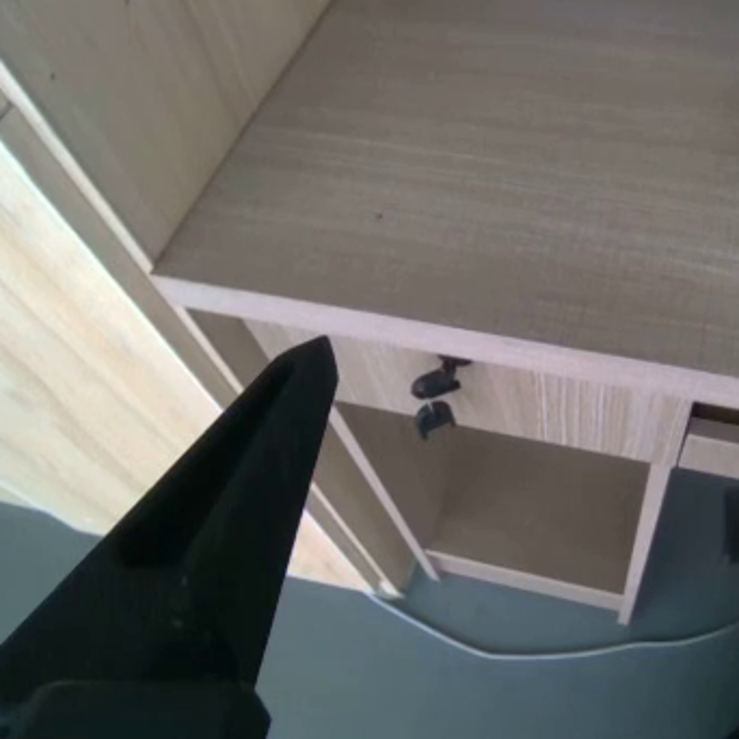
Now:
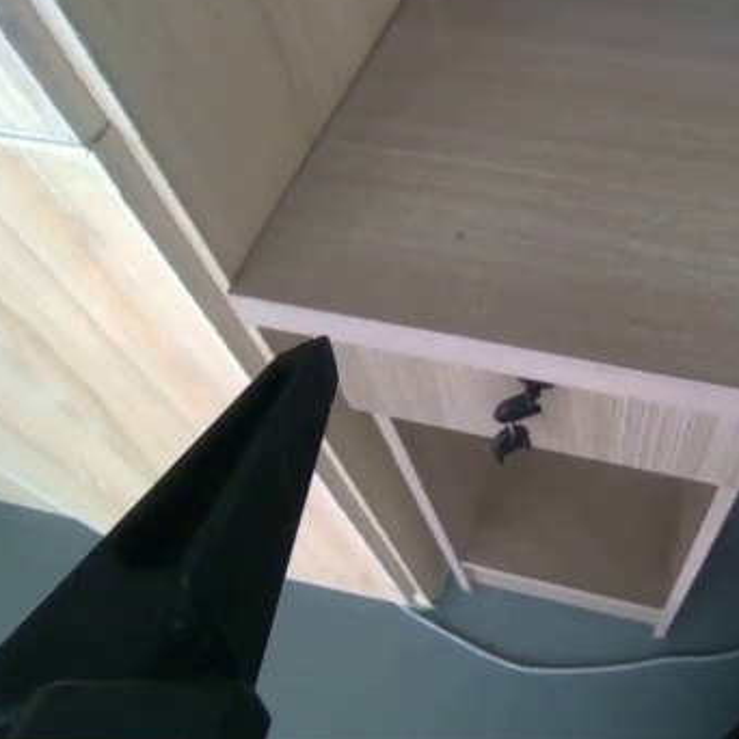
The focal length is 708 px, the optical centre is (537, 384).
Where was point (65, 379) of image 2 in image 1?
[9, 365]
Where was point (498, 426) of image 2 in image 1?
[418, 403]
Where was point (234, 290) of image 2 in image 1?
[156, 271]
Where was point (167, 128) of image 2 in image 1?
[75, 111]
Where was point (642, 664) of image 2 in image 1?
[609, 650]
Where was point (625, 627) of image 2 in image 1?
[590, 614]
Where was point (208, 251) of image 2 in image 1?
[127, 232]
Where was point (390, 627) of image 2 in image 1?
[359, 617]
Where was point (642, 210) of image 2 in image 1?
[557, 190]
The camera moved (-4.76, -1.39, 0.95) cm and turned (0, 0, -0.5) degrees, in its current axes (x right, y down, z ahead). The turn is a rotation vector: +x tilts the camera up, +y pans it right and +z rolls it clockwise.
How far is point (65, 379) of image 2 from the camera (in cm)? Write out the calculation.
Match in image 1: (9, 365)
Lens distortion: too large to triangulate
Depth by eye ~ 50.2 cm
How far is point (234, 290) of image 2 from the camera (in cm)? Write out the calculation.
Match in image 1: (156, 271)
Lens distortion: small
Without the rotation = (156, 271) rotated by (0, 0, 0.5) degrees = (157, 268)
Shift in x = 157 - 234 = -77 px
Pixels from centre = 157 - 537 = -380 px
Depth = (focal length * move right - pixels from centre * move ahead) / shift = (708 * (-4.76) - (-380) * 0.95) / (-77) = (-3370.08 - (-361)) / (-77) = -3009.08 / (-77) = 39.1 cm
